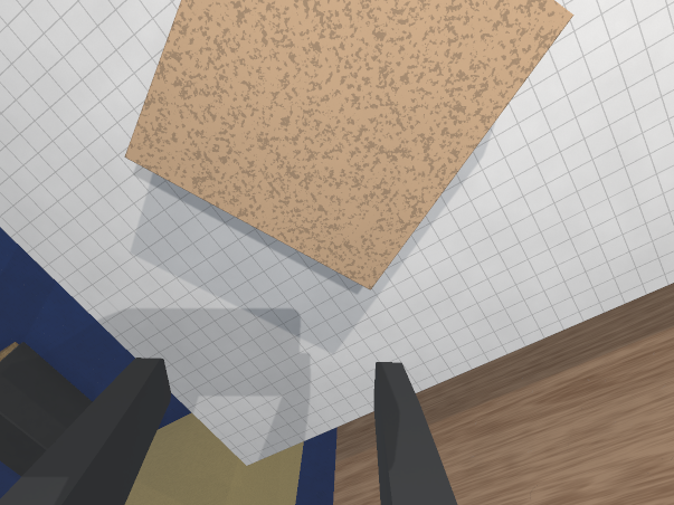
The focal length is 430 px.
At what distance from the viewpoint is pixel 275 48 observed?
26.3 cm

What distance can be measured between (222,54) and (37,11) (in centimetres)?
16.9

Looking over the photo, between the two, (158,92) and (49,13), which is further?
(49,13)

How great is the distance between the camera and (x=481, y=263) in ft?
1.286

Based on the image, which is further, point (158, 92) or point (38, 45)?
point (38, 45)

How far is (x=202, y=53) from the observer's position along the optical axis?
26.6 centimetres

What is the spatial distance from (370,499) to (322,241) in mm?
493

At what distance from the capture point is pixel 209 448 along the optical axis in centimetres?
132.2

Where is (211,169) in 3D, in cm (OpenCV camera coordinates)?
(-8.6, -5.7, 29.7)

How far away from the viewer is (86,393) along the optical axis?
5.131 ft

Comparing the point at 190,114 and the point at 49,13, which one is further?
the point at 49,13

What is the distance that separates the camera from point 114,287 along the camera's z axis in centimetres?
42.0

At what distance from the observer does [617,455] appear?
0.498 meters

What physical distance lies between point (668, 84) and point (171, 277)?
0.437 m

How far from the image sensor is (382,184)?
0.974ft

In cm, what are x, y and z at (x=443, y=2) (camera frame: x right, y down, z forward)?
(6.0, -14.2, 24.9)

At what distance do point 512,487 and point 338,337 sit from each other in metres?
0.314
